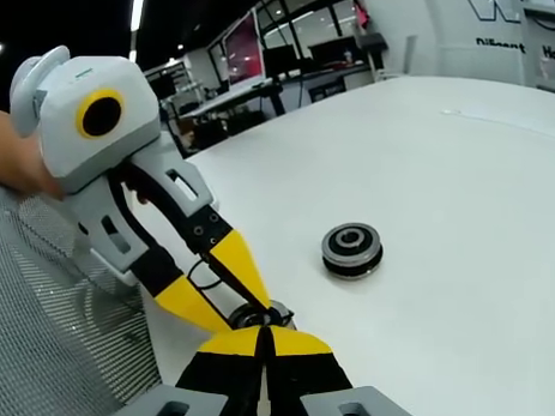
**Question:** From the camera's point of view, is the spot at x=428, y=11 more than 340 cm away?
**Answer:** No

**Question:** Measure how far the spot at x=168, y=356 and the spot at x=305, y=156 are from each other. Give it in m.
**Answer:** Around 0.322 m

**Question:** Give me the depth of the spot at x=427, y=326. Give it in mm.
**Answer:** Around 114 mm

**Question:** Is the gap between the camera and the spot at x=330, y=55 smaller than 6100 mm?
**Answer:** Yes

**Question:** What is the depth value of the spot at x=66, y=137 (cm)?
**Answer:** Around 9.0 cm

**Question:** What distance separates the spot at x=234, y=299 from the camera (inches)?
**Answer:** Around 7.0 in

